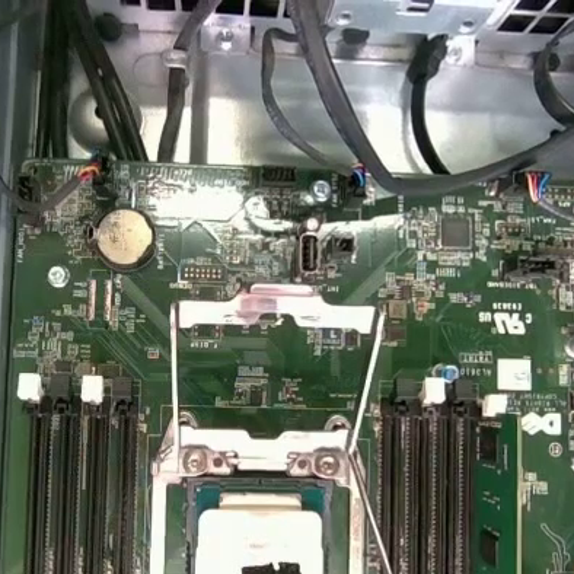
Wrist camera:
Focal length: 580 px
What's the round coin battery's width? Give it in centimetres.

2.2 centimetres

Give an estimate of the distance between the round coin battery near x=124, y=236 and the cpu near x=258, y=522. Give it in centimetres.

11.0 centimetres

